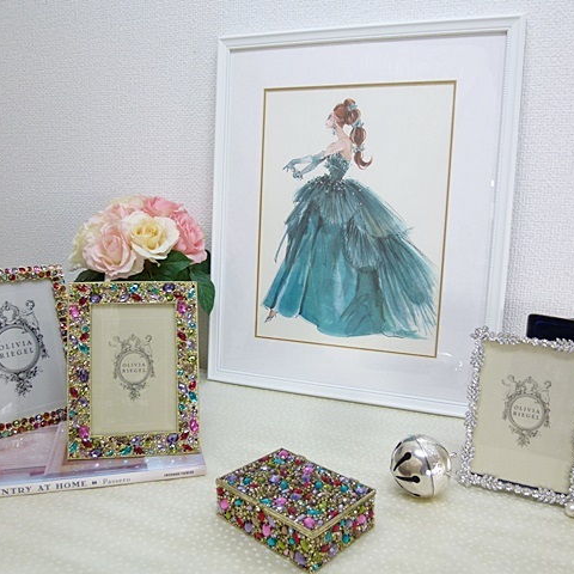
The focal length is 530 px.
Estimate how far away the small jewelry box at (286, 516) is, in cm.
51.2
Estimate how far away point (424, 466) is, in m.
0.531
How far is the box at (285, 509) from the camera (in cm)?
51.2
